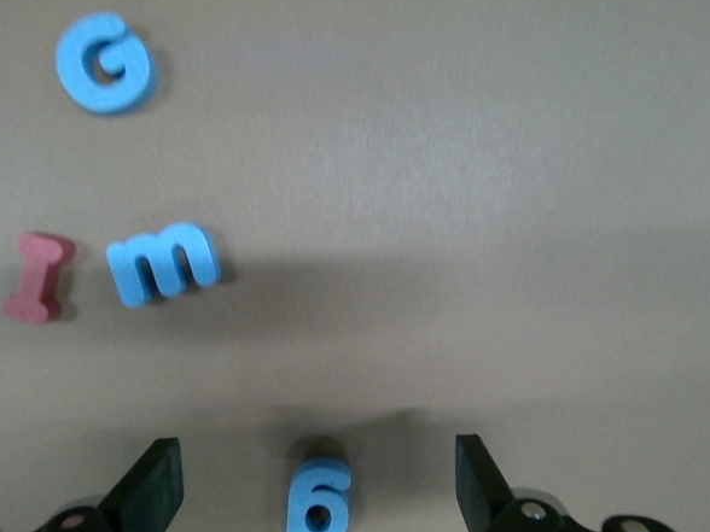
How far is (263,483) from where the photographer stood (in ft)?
0.587

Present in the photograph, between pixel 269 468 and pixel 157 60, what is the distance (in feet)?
0.519

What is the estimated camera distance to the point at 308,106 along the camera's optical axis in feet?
0.562

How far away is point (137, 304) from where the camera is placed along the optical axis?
16.7cm

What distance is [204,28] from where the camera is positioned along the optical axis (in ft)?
0.554

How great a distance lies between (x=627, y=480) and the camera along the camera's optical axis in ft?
0.603

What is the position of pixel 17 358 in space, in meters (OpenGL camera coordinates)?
(-0.127, -0.035, -0.173)

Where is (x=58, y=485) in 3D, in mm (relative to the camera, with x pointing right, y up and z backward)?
(-114, -85, -176)

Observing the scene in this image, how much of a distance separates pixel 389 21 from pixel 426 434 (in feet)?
0.511

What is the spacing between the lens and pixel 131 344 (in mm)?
174

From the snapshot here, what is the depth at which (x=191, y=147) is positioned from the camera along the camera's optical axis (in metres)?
0.171

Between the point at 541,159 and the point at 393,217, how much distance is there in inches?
2.35

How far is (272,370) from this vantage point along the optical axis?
6.94 inches

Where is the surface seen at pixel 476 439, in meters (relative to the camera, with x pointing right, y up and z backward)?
(0.037, -0.053, -0.141)

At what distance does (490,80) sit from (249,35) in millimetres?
90

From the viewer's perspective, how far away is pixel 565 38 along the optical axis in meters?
0.173

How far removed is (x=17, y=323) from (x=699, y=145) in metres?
0.266

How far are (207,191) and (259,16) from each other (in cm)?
6.6
